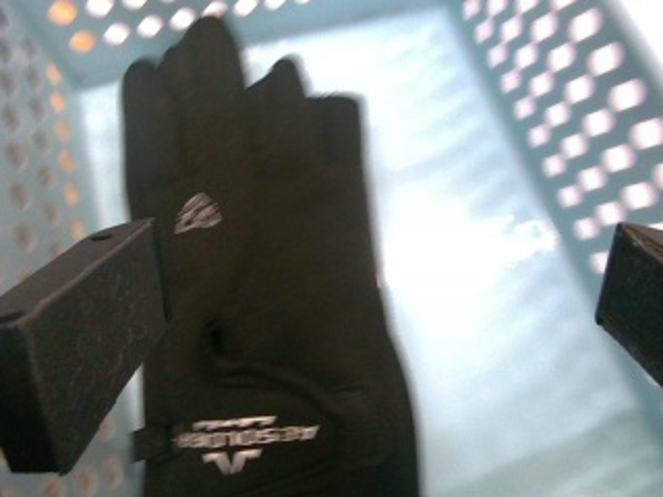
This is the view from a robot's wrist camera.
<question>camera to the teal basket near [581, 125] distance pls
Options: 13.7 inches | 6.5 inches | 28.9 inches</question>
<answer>6.5 inches</answer>
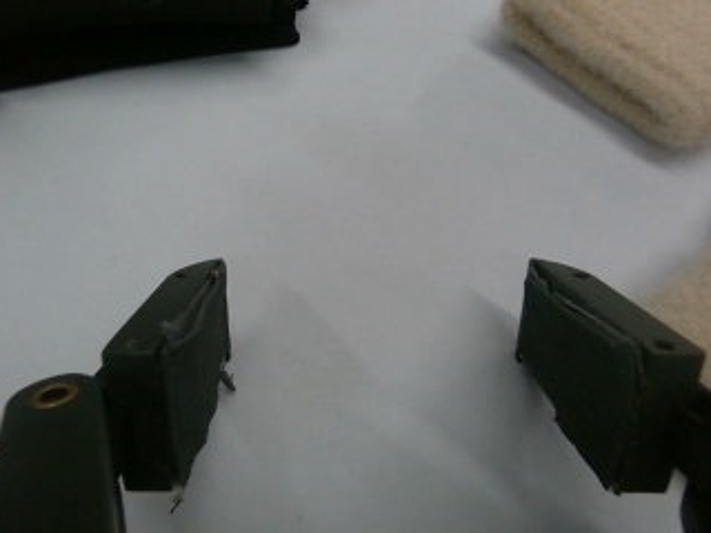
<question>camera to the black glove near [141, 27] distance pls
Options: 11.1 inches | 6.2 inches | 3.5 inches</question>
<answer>6.2 inches</answer>
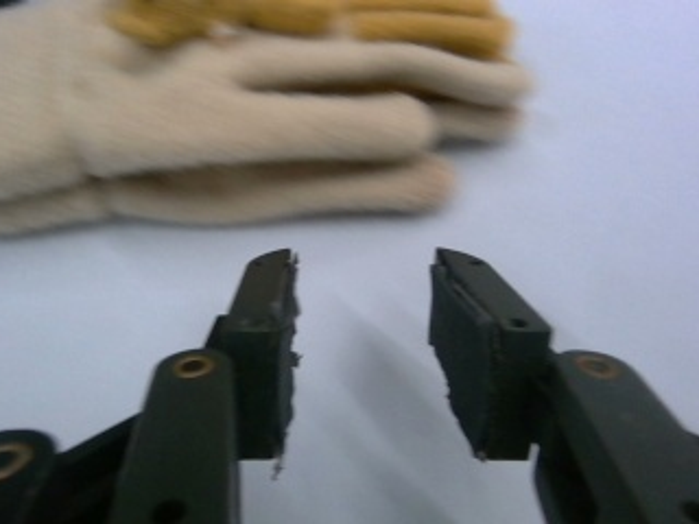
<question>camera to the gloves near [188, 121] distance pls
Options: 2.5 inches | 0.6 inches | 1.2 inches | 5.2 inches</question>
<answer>5.2 inches</answer>
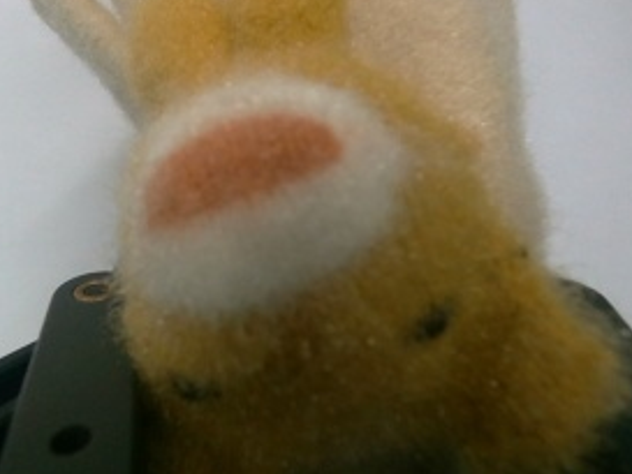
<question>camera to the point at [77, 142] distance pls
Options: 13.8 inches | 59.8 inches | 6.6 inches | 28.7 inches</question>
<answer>6.6 inches</answer>
